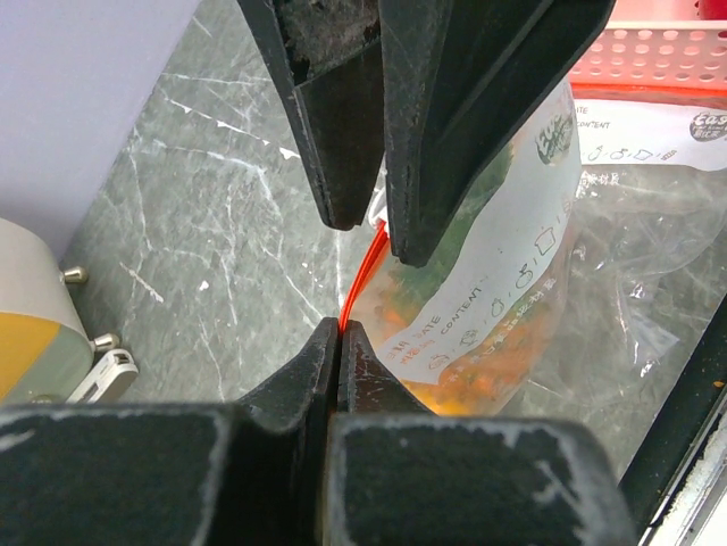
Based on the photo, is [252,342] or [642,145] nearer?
[642,145]

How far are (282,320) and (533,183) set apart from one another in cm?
33.5

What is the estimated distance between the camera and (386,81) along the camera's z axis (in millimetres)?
89

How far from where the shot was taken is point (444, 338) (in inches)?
7.23

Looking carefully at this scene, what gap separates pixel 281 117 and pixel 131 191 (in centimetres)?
24.7

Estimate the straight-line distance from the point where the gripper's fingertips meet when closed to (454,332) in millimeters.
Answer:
52

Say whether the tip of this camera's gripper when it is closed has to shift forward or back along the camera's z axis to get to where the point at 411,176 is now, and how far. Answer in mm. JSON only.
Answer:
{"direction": "back", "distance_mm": 51}

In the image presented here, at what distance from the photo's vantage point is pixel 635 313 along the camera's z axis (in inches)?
12.82

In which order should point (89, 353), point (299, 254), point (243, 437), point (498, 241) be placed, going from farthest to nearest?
point (89, 353) > point (299, 254) > point (498, 241) > point (243, 437)

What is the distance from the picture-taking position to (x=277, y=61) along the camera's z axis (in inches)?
4.15

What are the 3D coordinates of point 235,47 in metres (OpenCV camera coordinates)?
(-0.166, -0.299, 0.577)

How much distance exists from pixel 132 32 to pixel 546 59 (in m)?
0.650

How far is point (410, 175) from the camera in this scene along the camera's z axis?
9.9 centimetres

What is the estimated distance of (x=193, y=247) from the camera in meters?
0.530

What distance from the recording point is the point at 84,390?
518 mm

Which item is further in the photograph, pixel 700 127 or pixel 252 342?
pixel 252 342

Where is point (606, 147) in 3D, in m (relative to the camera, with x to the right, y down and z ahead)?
(0.188, -0.099, 0.340)

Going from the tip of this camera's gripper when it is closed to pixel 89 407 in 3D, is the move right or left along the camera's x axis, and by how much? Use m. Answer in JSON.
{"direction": "left", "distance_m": 0.023}

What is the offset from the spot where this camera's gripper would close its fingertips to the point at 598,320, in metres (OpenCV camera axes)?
(0.177, 0.015, 0.186)

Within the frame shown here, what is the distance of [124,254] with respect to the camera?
580 millimetres

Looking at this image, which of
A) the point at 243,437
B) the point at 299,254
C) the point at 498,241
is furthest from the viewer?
the point at 299,254

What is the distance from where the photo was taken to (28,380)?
47.4 centimetres

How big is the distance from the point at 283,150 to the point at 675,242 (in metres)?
0.386

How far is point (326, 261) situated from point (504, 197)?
304 mm

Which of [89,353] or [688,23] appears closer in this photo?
[688,23]

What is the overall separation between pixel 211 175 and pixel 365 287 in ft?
1.521

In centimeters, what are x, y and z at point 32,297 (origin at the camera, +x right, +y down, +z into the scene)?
(-33.7, 2.2, 44.9)
